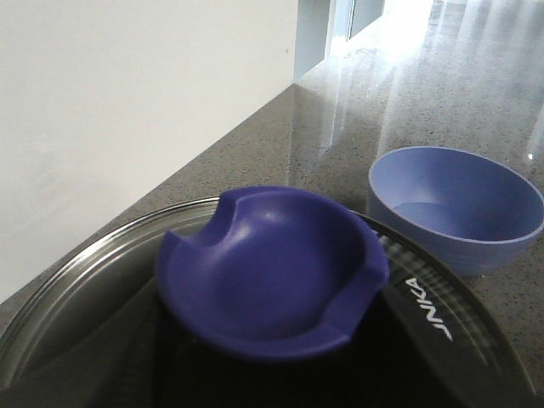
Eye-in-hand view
Estimate, in the real 3D scene, the distance from the surface at (143, 91) to the surface at (526, 307). In centimetres, please. Answer in JSON. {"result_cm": 38.7}
Roughly how much farther back than the surface at (264, 263) is the surface at (497, 199), in centimetres? Answer in JSON. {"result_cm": 30.1}
Tell me the distance from the camera to the surface at (382, 90). In centimetres, please. Answer in JSON. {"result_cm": 72.5}
What's the straight distance from the surface at (156, 121) over to the surface at (529, 127), in centimetres? Answer in JSON. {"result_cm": 53.9}
How much more remote from the camera is the surface at (156, 121) than the surface at (526, 307), in centimetres? Answer in JSON. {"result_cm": 8.5}
Work out how far the surface at (529, 127) is from the camera's viewpoint. In centimetres, please. Answer in JSON. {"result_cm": 62.8}
What's the depth of the surface at (143, 91) in this frame, in centimetres? Answer in JSON. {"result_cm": 40.3}
